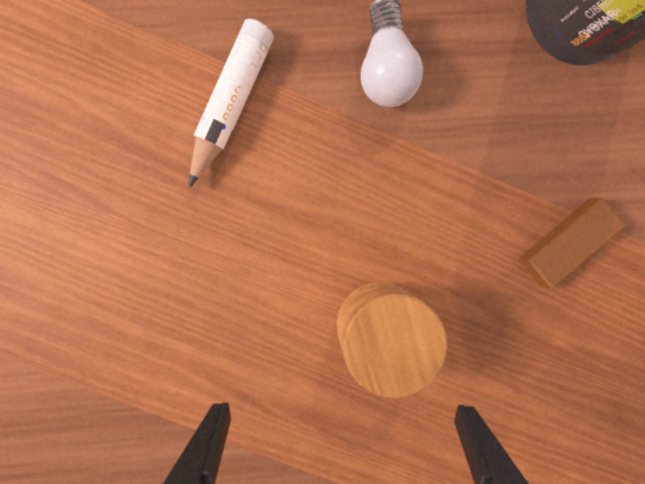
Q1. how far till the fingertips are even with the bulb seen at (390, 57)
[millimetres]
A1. 129 millimetres

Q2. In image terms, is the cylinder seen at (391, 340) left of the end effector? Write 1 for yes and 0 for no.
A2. 0

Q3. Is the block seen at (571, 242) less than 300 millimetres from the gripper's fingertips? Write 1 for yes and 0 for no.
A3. 1

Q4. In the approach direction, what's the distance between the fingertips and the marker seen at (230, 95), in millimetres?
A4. 133 millimetres

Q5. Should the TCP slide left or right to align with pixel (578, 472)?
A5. right

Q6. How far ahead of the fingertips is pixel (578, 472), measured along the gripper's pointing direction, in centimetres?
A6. 6.2 centimetres

